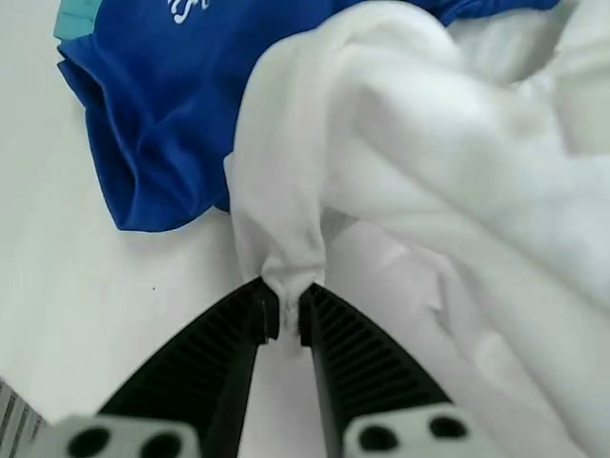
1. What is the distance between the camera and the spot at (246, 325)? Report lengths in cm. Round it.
11 centimetres
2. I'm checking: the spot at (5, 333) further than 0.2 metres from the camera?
yes
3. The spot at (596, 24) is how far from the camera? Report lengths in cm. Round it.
14 centimetres
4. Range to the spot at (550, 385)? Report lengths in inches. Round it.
5 inches
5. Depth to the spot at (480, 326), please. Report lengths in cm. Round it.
14 centimetres
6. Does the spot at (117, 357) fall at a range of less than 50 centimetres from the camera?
yes
